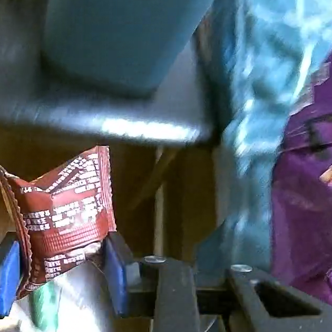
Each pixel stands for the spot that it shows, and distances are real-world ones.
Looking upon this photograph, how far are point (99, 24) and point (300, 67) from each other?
0.34 m

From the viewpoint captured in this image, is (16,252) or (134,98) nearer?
(16,252)

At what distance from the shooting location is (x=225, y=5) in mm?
718

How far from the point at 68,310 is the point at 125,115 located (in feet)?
1.70

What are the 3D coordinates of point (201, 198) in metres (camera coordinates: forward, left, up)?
(0.895, -0.082, -0.074)

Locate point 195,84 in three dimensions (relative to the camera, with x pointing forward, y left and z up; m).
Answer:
(0.672, -0.054, 0.138)

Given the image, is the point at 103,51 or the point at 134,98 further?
the point at 134,98

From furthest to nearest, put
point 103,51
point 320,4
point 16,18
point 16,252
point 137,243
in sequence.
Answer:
point 137,243 > point 320,4 > point 16,18 > point 103,51 > point 16,252

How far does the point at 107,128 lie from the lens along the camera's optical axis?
573 millimetres

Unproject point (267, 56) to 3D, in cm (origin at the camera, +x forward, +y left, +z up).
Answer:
(62.5, -17.5, 17.6)

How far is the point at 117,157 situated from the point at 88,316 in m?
0.44

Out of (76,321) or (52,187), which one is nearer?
(52,187)

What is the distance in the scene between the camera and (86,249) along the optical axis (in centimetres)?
13.4

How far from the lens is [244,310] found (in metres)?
0.08

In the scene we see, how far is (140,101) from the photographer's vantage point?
60.7cm

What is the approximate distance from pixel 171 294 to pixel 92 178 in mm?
62

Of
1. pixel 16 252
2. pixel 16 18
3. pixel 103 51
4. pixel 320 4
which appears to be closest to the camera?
pixel 16 252

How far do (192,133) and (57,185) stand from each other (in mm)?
508

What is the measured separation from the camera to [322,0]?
0.69 metres

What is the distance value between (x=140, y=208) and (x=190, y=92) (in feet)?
1.51

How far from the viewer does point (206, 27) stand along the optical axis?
0.77 m

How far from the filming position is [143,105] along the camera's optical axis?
606 millimetres

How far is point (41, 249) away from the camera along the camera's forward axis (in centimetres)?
12.5
